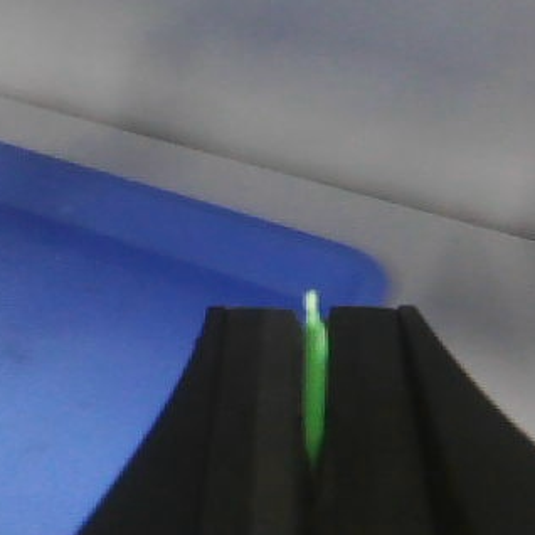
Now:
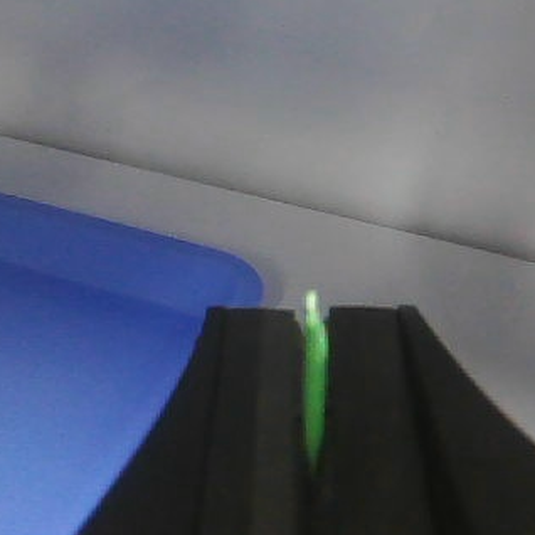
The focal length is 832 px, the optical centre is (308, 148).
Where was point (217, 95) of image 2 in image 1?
[331, 96]
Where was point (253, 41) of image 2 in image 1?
[368, 45]
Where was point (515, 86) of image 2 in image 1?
out of view
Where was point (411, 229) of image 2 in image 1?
[516, 232]
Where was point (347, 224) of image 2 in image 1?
[453, 225]
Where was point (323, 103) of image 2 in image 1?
[435, 106]
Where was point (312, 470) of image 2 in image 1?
on the gripper
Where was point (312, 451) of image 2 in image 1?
on the gripper
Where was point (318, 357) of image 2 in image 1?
on the gripper
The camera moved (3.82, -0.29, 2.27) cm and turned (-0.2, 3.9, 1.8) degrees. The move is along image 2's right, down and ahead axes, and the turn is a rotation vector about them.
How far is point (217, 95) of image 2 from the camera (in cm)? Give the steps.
In image 1: (331, 96)
Lens distortion: small
Without the rotation = (331, 96) rotated by (0.2, -3.9, -1.8) degrees = (273, 93)
Disparity in x = 273 − 217 = 56 px
Pixels from centre = 273 − 308 = -35 px
Depth = (focal length × move right − pixels from centre × move ahead) ÷ disparity = (832 × 3.82 − (-35) × 2.27) ÷ 56 = (3178.24 − (-79.45)) ÷ 56 = 3257.69 ÷ 56 = 58.2 cm
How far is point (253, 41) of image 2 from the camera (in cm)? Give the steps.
In image 1: (368, 45)
Lens distortion: small
Without the rotation = (368, 45) rotated by (0.2, -3.9, -1.8) degrees = (308, 41)
Disparity in x = 308 − 253 = 55 px
Pixels from centre = 308 − 308 = 0 px
Depth = (focal length × move right − pixels from centre × move ahead) ÷ disparity = (832 × 3.82 − 0 × 2.27) ÷ 55 = (3178.24 − 0) ÷ 55 = 3178.24 ÷ 55 = 57.8 cm
